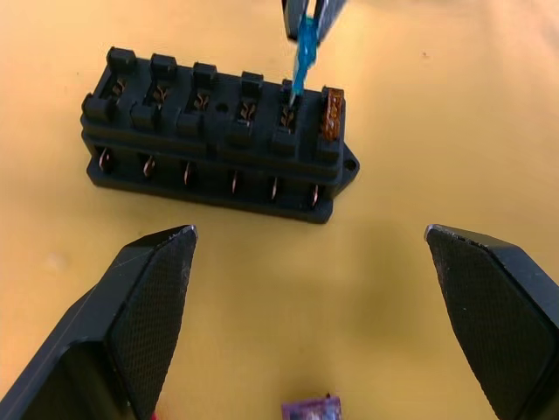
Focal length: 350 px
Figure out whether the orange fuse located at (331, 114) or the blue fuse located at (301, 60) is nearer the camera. the blue fuse
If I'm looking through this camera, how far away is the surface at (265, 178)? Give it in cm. around 12.6 cm
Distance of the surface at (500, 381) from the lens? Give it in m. around 0.069 m
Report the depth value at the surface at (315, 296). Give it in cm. around 12.3 cm
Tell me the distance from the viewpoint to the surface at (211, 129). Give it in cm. around 12.0 cm
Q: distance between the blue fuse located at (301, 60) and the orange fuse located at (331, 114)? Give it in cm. around 2.6 cm
